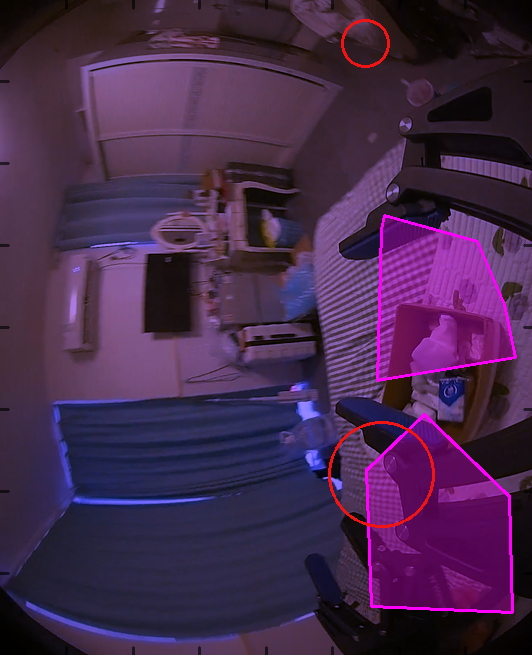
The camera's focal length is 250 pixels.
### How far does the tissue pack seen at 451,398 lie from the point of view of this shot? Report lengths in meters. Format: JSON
{"answer_m": 0.34}

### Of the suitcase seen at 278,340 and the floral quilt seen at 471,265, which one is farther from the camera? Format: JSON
{"answer": "suitcase"}

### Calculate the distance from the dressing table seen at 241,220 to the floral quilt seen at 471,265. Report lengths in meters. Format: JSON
{"answer_m": 1.94}

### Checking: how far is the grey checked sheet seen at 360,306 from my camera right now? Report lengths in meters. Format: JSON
{"answer_m": 0.65}

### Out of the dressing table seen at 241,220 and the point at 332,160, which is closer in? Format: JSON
{"answer": "point at 332,160"}

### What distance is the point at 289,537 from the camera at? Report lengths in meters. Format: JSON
{"answer_m": 1.18}

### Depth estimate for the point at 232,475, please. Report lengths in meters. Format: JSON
{"answer_m": 2.01}

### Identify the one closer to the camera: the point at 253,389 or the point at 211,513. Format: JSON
{"answer": "point at 211,513"}

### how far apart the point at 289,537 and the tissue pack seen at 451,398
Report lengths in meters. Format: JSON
{"answer_m": 1.46}

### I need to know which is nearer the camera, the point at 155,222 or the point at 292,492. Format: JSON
{"answer": "point at 292,492"}

